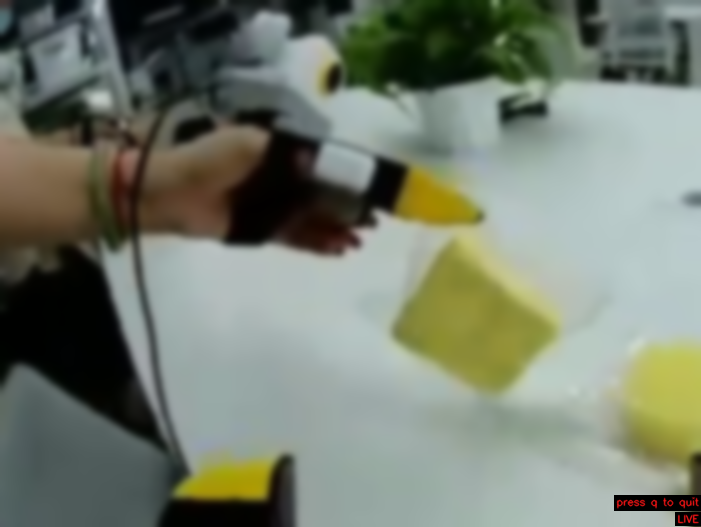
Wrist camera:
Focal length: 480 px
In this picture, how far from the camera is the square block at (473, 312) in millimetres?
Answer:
Approx. 286 mm
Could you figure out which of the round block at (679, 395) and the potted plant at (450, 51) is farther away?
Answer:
The potted plant
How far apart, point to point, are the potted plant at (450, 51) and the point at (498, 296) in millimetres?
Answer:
Approx. 567 mm
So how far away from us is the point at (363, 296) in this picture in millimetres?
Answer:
Approx. 536 mm
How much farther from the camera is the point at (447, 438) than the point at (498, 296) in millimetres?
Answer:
Approx. 51 mm
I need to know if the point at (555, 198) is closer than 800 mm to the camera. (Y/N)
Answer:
Y
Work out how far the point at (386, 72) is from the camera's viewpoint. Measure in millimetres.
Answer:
Approx. 829 mm
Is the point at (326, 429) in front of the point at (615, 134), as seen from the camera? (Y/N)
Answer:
Y
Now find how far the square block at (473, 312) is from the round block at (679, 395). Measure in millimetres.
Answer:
Approx. 140 mm
